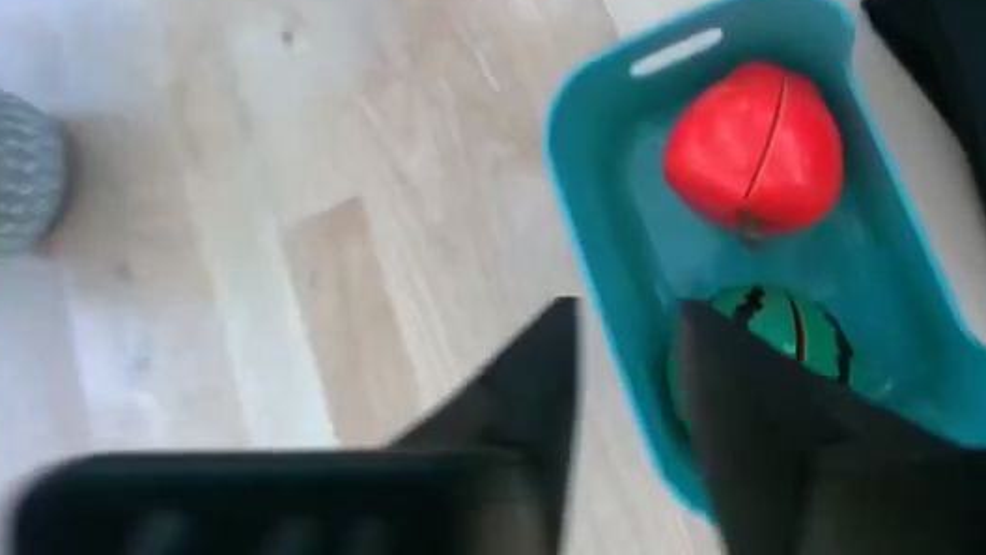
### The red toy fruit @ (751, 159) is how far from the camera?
Estimated at 179 mm.

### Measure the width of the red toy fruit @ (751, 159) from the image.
Approximately 53 mm.

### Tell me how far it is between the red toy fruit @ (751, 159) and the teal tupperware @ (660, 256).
I'd say 70 mm.

